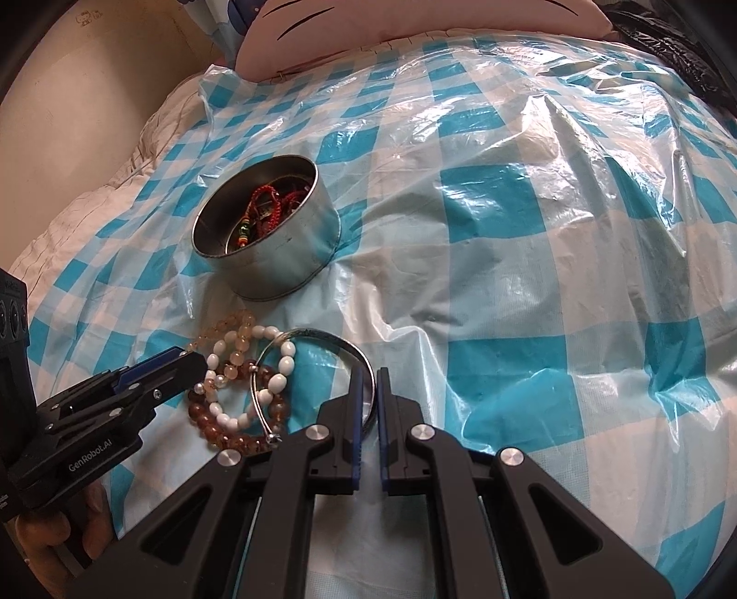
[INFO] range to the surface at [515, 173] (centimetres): 14
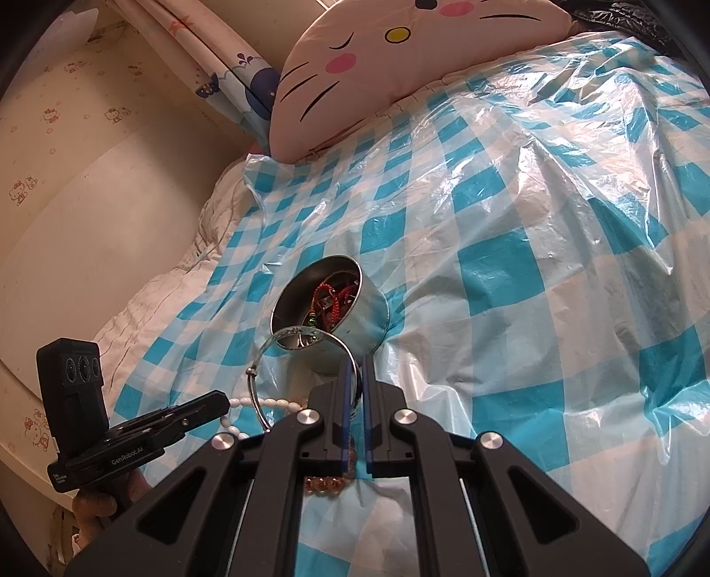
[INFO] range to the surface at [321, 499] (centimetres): 14
